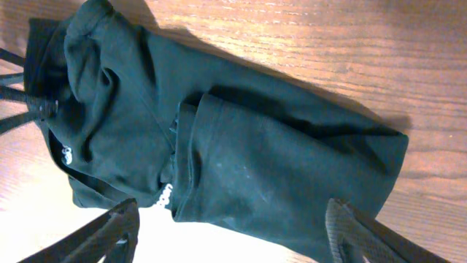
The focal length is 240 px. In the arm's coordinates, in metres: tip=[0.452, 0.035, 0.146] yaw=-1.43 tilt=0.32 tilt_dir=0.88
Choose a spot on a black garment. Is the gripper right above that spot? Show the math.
Black garment: pixel (268, 150)
Going straight down, the gripper lands at: (260, 146)
Gap right in the picture: about 0.007 m
Gap up in the picture: about -0.004 m
Picture right, in the arm's axes = (cos(yaw), sin(yaw)) = (cos(-1.43), sin(-1.43)) = (0.140, -0.990)
Picture up, in the arm's axes = (-sin(yaw), cos(yaw)) = (0.990, 0.140)
Move = gap right * picture right + gap up * picture up = 0.007 * (0.140, -0.990) + (-0.004) * (0.990, 0.140) = (-0.003, -0.007) m
New position = tip + move = (0.452, 0.035) + (-0.003, -0.007) = (0.449, 0.028) m
Length of the move = sqrt((-0.003)^2 + (-0.007)^2) = 0.008 m
Lined up (within 0.02 m)? 0.008 < 0.02, so yes
